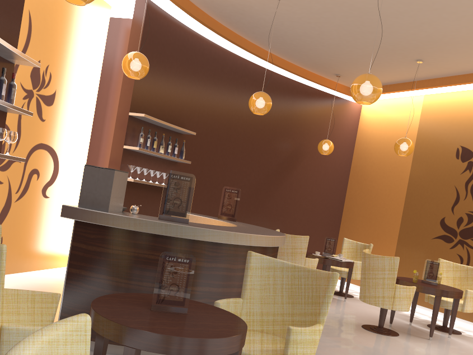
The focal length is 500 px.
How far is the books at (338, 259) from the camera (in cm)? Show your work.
Endpoints: (325, 257), (354, 261)
True span: about 48.1 cm
Apparent span = sqrt((354 - 325)^2 + (261 - 257)^2) = 29 px
Distance = focal length * true span / apparent span = 500 * 48.1 / 29 = 829.3 cm
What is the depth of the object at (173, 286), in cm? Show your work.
Endpoints: (178, 254), (168, 311)
True span: about 32.8 cm
Apparent span = sqrt((178 - 168)^2 + (311 - 254)^2) = 58 px
Distance = focal length * true span / apparent span = 500 * 32.8 / 58 = 282.8 cm
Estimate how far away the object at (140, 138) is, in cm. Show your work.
Endpoints: (143, 126), (139, 148)
True span: about 29.1 cm
Apparent span = sqrt((143 - 139)^2 + (148 - 126)^2) = 22 px
Distance = focal length * true span / apparent span = 500 * 29.1 / 22 = 661.4 cm
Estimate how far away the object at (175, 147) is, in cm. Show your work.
Endpoints: (177, 138), (174, 157)
True span: about 28.9 cm
Apparent span = sqrt((177 - 174)^2 + (157 - 138)^2) = 19 px
Distance = focal length * true span / apparent span = 500 * 28.9 / 19 = 760.5 cm
